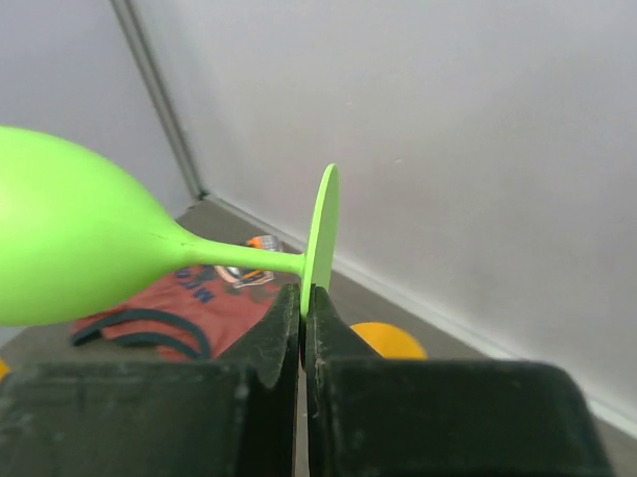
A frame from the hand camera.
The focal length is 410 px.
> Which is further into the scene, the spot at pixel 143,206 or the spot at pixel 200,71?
spot at pixel 200,71
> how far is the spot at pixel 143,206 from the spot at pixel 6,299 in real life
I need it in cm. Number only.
5.3
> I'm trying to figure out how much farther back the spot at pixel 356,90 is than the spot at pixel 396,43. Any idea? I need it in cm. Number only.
6.6
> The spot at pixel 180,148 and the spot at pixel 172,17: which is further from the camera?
spot at pixel 180,148
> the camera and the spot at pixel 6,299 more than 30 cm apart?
no
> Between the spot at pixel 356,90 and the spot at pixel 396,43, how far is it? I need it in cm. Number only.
7.7
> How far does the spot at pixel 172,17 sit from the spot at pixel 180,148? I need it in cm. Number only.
26.4
